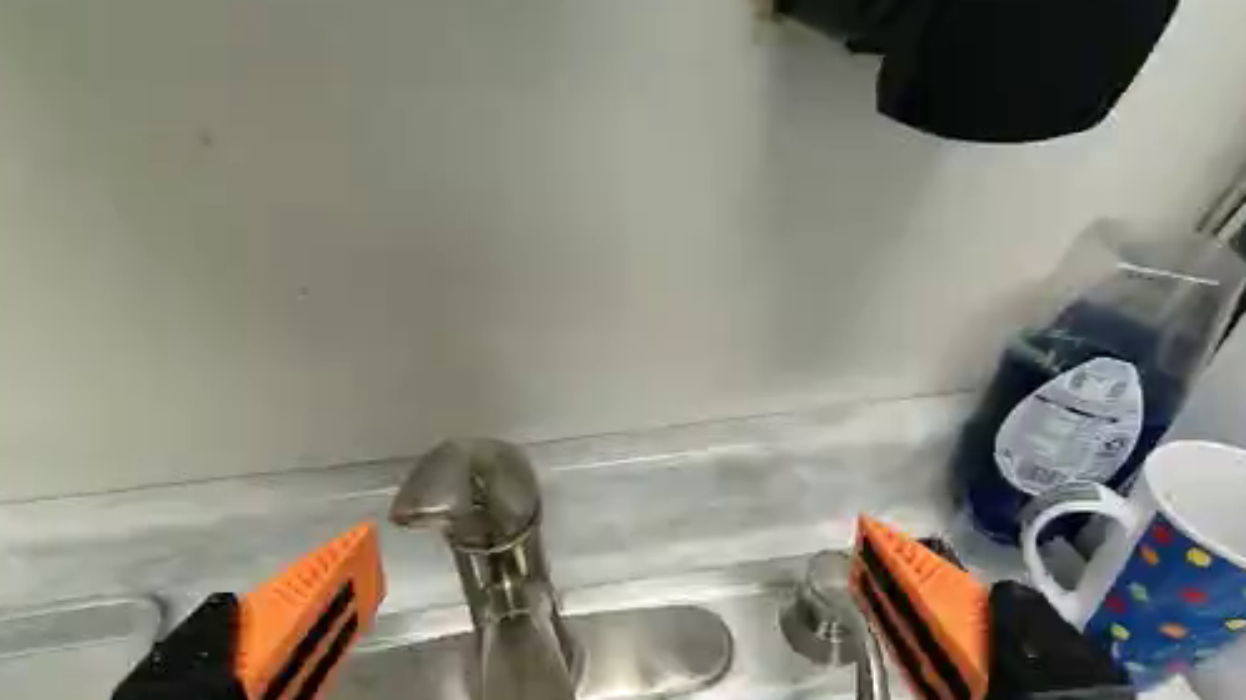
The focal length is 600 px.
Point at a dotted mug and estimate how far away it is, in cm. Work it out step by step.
Position in the image: (1219, 536)
Endpoints: (1140, 474), (1240, 630)
Span in the image = sqrt((1240 - 1140)^2 + (630 - 474)^2) = 185 px
Physical span ≈ 8.8 cm
Distance from the camera = focal length * physical span / span in the image = 600 * 8.8 / 185 = 28.5 cm
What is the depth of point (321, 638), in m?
0.15
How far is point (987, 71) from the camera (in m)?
0.19
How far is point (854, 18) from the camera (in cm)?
21.1
